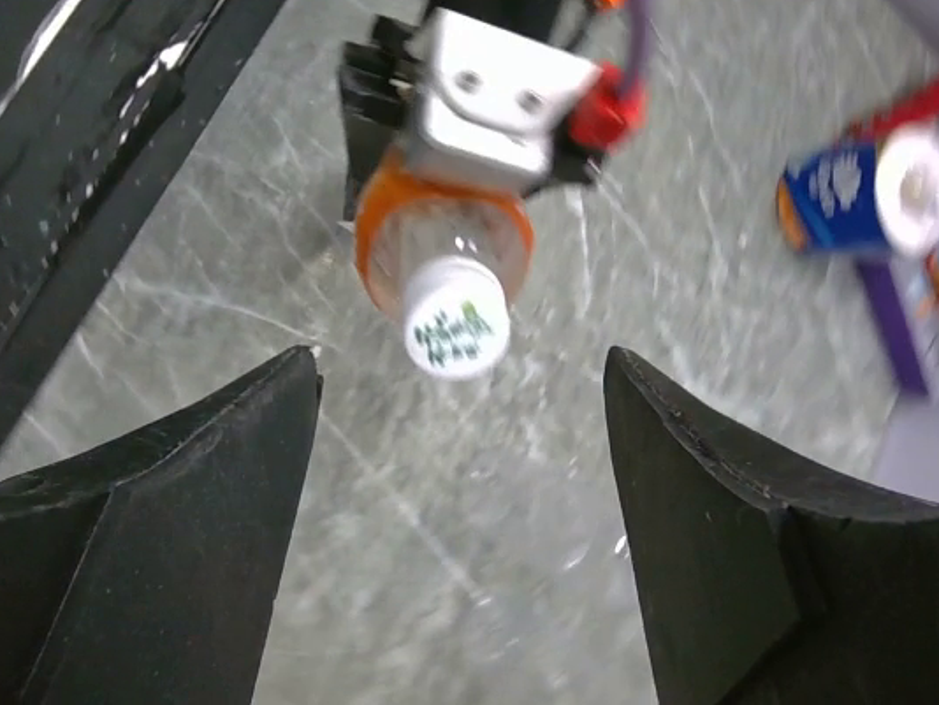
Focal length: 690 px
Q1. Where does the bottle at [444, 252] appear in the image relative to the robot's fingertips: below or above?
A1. Above

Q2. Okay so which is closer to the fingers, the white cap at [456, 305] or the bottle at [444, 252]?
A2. The white cap

